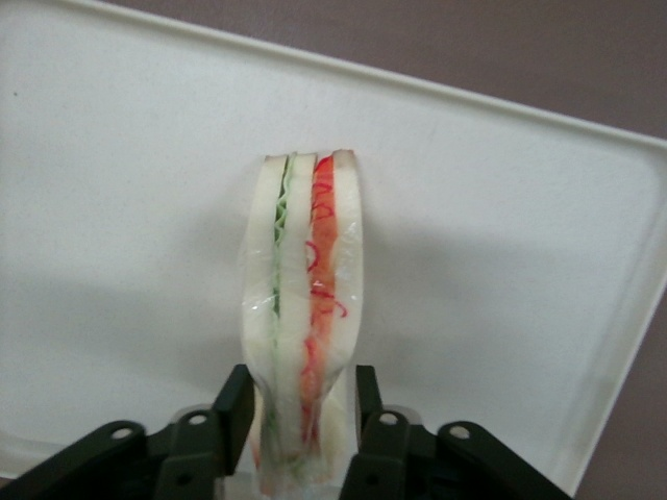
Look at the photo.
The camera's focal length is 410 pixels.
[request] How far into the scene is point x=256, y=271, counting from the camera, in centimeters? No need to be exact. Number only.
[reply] 15
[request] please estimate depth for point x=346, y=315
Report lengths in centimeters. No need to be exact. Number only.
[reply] 15
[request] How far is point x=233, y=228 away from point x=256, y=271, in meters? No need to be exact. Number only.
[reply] 0.07
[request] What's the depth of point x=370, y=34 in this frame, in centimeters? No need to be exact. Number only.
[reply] 20
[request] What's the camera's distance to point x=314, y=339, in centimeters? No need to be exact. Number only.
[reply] 14
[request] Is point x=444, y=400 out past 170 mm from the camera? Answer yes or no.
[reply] yes
